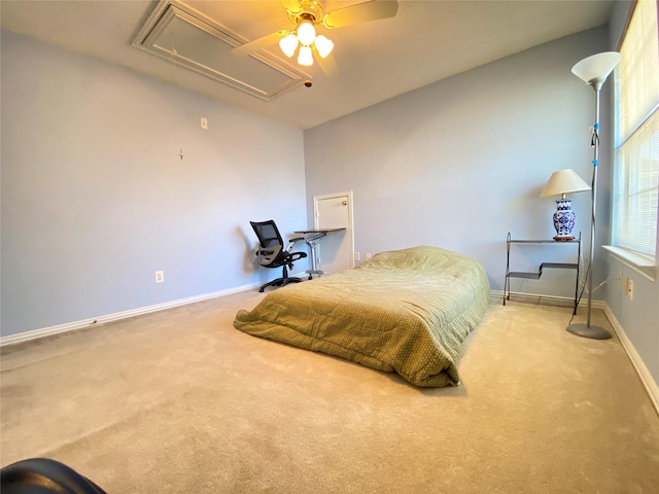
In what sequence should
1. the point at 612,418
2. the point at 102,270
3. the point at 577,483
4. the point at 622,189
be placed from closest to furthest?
the point at 577,483 → the point at 612,418 → the point at 622,189 → the point at 102,270

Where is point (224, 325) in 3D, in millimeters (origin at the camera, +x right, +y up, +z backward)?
(-935, -705, -2469)

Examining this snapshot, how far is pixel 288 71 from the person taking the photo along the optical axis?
9.70ft

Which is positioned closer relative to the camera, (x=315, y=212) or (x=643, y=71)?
(x=643, y=71)

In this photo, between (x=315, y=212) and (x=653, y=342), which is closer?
(x=653, y=342)

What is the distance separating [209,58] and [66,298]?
8.62 feet

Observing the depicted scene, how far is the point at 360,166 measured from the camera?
4160 millimetres

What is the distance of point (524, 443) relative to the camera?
3.48ft

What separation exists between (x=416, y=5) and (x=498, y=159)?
1.75 m

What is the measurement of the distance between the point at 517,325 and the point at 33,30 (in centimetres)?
462

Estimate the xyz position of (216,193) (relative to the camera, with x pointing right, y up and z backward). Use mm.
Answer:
(-1480, 696, -3621)

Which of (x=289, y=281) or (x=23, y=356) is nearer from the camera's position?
(x=23, y=356)

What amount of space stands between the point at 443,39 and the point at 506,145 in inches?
50.0

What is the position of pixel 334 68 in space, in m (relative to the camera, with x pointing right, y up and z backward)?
(0.04, 1.52, -2.35)

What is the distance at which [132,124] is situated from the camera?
9.45 ft

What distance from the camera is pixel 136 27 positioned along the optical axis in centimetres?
230

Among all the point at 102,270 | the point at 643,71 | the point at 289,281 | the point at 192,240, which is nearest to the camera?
the point at 643,71

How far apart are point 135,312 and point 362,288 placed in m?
2.45

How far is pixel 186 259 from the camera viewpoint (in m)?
3.34

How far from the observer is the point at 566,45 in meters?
2.63

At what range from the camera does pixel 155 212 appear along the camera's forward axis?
308 cm

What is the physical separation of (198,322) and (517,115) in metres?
3.85

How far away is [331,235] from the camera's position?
15.3 feet
